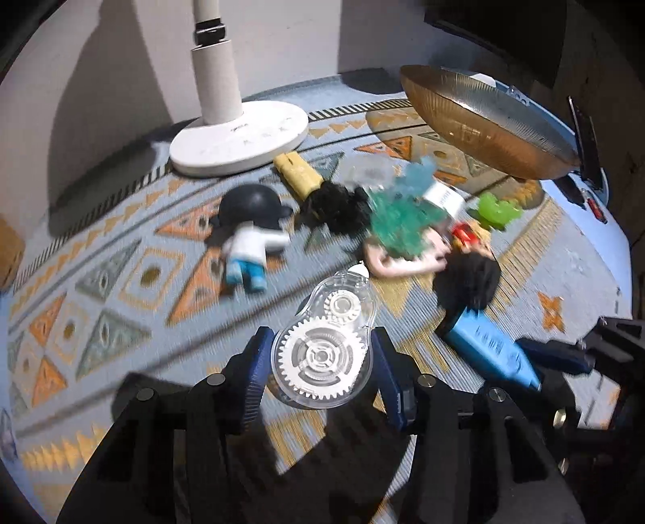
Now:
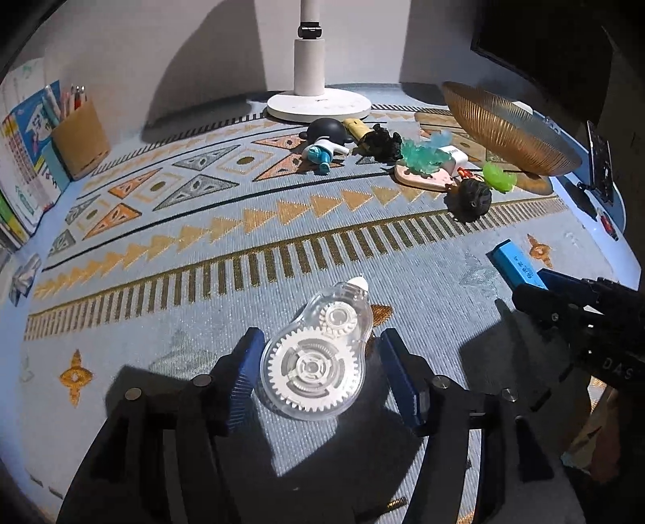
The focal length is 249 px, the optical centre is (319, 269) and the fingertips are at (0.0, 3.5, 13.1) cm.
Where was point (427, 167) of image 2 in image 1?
[414, 244]
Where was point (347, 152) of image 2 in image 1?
[287, 240]
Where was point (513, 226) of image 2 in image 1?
[524, 290]
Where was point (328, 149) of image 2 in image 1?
[257, 256]
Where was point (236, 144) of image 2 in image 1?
[137, 240]
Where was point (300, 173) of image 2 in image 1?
[226, 299]
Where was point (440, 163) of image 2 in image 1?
[429, 225]
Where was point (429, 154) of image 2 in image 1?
[414, 219]
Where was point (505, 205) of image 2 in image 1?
[511, 255]
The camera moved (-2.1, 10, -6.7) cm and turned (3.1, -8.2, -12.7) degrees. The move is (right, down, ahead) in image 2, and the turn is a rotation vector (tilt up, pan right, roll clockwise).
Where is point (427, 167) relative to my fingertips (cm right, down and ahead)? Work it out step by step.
Same point in image 1: (414, 244)
Lens distortion: too large to triangulate
Estimated depth: about 19.7 cm
Right of the camera: about 9.7 cm
Down from the camera: about -9.2 cm
From the fingertips = (right, down, depth) - fingertips = (9.7, -9.2, 19.7) - (0.0, 3.5, 13.1) = (9.7, -12.7, 6.6) cm
Would closing now pinch that exact spot? no
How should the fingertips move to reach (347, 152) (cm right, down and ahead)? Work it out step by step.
Same point in image 1: (287, 240)
Lens distortion: too large to triangulate
Estimated depth: about 21.4 cm
Right of the camera: about 2.6 cm
Down from the camera: about -10.9 cm
From the fingertips = (right, down, depth) - fingertips = (2.6, -10.9, 21.4) - (0.0, 3.5, 13.1) = (2.6, -14.4, 8.3) cm
Would closing now pinch that exact spot? no
